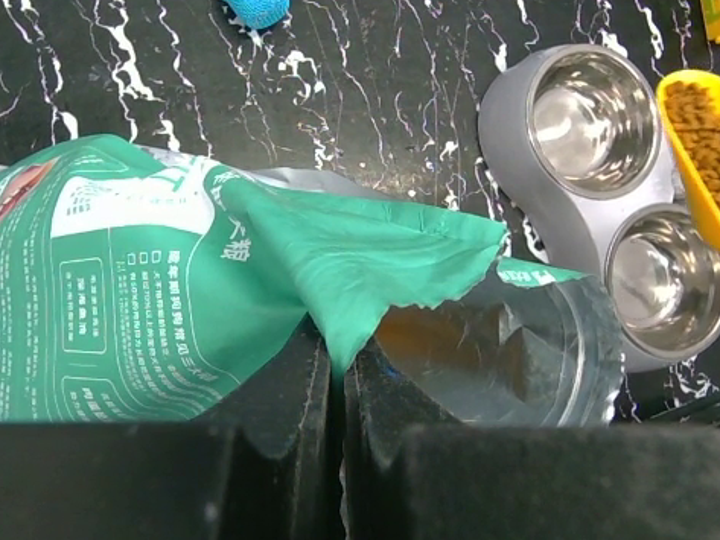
**Question:** What's the camera depth reading for the surface at (x=314, y=8)? Measure in cm.
**Answer:** The surface at (x=314, y=8) appears at a camera distance of 49.3 centimeters.

**Question:** Tell which is farther away: the surface at (x=326, y=358) or the surface at (x=328, y=28).
**Answer:** Ranking the surface at (x=326, y=358) and the surface at (x=328, y=28) by depth, the farther comes out as the surface at (x=328, y=28).

**Question:** The surface at (x=393, y=19): less than 31 centimeters from camera? Return a boolean.
**Answer:** False

**Question:** what depth is the surface at (x=670, y=280) at
Measure in cm.
**Answer:** The surface at (x=670, y=280) lies at roughly 55.7 centimeters from the camera.

**Question:** Camera distance of the surface at (x=256, y=136)? Measure in cm.
**Answer:** From the lens, the surface at (x=256, y=136) is about 47.5 centimeters away.

**Question:** What is the distance between the camera and the surface at (x=218, y=41)? Measure in cm.
**Answer:** From the lens, the surface at (x=218, y=41) is about 46.9 centimeters away.

